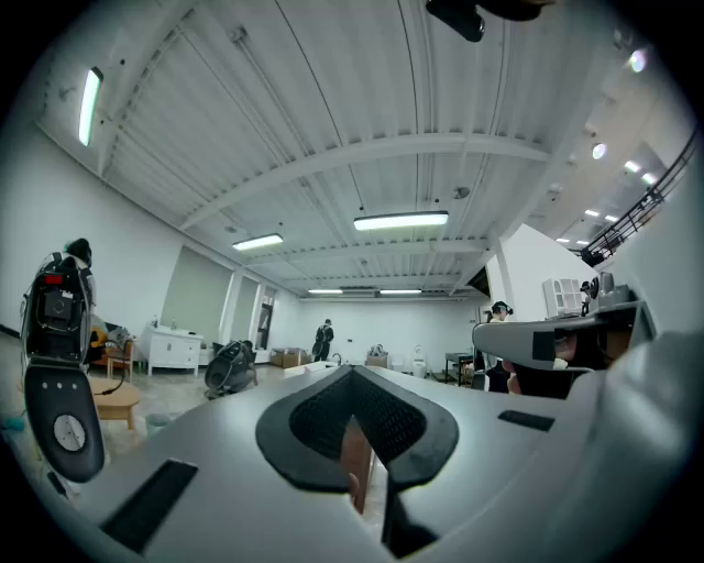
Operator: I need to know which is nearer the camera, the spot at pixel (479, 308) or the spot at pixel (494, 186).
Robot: the spot at pixel (494, 186)
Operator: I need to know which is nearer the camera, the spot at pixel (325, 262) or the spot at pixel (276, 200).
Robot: the spot at pixel (276, 200)
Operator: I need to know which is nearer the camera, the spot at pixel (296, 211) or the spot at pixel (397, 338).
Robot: the spot at pixel (296, 211)
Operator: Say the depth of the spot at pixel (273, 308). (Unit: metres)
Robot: 5.47 m
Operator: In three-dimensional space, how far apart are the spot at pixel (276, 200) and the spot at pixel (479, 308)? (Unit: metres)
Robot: 6.62 m
